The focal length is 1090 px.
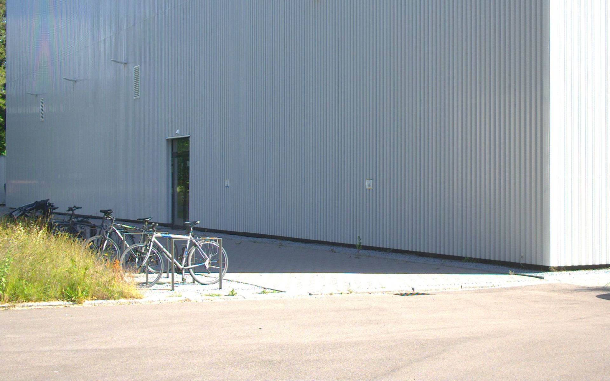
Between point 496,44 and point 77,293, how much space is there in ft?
30.7

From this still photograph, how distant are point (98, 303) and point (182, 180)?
73.2 feet

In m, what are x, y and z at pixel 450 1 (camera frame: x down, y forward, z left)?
(-3.57, 21.09, -2.86)

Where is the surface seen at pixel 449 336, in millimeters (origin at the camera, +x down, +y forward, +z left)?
(1463, 10716, -1441)

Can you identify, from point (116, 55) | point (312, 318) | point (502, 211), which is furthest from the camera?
point (116, 55)

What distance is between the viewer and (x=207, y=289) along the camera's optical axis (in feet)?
53.3

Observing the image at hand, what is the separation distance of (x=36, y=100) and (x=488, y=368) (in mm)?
51563

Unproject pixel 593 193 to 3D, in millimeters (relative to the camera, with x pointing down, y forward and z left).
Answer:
(108, 18419, -4907)

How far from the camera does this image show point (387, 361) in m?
9.12

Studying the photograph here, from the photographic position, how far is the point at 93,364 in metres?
8.81

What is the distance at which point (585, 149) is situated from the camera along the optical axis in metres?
18.4

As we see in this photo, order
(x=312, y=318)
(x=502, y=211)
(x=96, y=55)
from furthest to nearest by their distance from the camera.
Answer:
(x=96, y=55) → (x=502, y=211) → (x=312, y=318)

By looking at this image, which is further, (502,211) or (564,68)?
(502,211)

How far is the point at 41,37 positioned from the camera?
185 feet

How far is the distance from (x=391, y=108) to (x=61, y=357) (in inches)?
587

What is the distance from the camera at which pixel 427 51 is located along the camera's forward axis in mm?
21857

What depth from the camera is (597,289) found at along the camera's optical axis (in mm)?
16423

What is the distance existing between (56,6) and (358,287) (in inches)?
1591

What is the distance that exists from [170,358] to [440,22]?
1361 cm

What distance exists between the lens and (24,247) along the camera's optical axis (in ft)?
52.4

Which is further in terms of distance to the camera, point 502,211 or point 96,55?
point 96,55

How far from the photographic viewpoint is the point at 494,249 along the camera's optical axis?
779 inches
